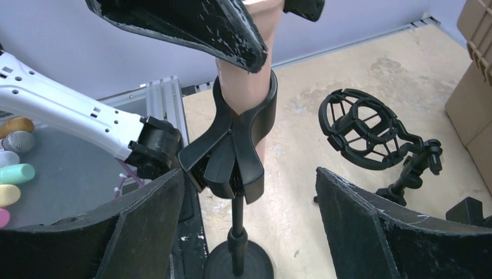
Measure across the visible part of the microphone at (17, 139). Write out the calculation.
Actual span ≈ 5.1 cm
Endpoints: (17, 131), (17, 153)
Span in the image = 153 − 131 = 22 px
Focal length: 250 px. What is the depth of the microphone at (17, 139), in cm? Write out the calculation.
Distance = focal length × actual span / span in the image = 250 × 5.1 / 22 = 58.0 cm
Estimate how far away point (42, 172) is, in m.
0.56
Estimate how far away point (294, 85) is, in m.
0.62
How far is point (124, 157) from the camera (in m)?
0.39
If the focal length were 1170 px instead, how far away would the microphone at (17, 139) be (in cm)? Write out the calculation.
Distance = focal length × actual span / span in the image = 1170 × 5.1 / 22 = 271.2 cm
